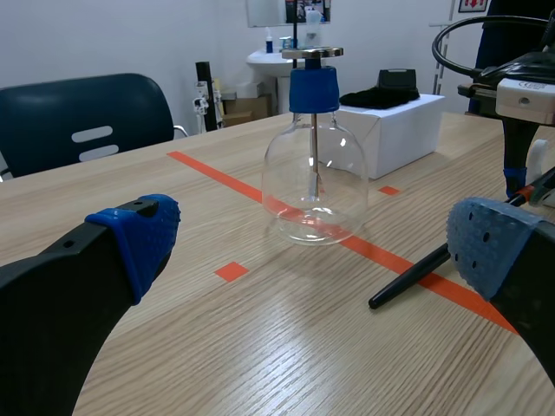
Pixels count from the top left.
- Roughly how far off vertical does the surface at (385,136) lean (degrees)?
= 1
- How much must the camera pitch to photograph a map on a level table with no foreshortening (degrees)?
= 62
